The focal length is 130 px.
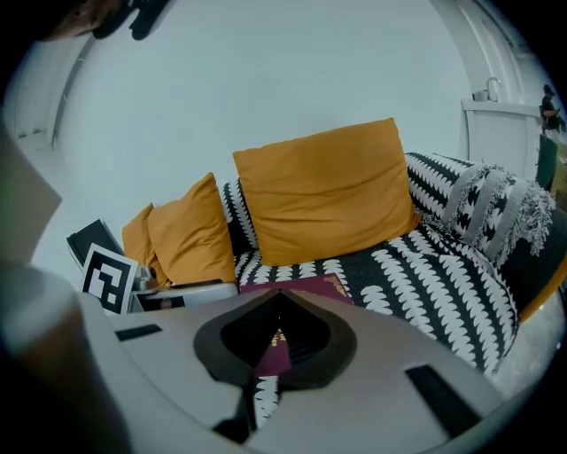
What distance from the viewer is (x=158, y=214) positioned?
441 mm

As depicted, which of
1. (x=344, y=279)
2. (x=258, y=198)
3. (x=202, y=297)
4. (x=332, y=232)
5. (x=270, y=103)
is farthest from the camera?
(x=270, y=103)

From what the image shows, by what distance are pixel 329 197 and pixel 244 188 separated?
23.9 cm

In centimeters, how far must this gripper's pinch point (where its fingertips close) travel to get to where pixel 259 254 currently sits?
42.3

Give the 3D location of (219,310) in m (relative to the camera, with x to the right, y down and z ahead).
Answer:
(-0.033, 0.046, 0.061)

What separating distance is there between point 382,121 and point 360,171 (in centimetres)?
22.0

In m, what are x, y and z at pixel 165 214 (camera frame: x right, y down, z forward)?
(-0.400, -0.038, 0.378)

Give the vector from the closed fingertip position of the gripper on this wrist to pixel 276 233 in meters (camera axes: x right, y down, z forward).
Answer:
(-0.002, -0.030, 0.254)

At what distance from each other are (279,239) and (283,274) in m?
0.096

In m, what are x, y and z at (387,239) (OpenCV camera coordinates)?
(0.292, 0.040, 0.304)

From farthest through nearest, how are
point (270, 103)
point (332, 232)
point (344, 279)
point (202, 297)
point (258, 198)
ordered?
point (270, 103)
point (258, 198)
point (332, 232)
point (344, 279)
point (202, 297)

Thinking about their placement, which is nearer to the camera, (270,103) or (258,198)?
(258,198)

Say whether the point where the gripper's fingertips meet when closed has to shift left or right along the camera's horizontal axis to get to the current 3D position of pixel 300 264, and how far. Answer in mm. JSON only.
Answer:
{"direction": "right", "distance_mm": 64}

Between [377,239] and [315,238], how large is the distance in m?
0.170

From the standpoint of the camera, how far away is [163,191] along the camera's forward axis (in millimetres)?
558

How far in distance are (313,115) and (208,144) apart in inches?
17.01

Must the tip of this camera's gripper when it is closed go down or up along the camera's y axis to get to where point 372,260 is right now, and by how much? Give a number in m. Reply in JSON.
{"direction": "down", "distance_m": 0.033}

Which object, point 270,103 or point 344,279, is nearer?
point 344,279

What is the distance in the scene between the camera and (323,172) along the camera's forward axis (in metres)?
0.310

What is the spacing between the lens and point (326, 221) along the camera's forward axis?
32.3 centimetres

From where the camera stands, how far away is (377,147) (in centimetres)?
28.6

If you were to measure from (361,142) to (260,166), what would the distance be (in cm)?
28.6

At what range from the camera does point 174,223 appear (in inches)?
13.06

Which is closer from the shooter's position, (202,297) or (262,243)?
(202,297)

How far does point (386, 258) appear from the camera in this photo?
267 millimetres

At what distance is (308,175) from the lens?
1.039 feet

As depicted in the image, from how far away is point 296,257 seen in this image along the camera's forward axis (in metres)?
0.360
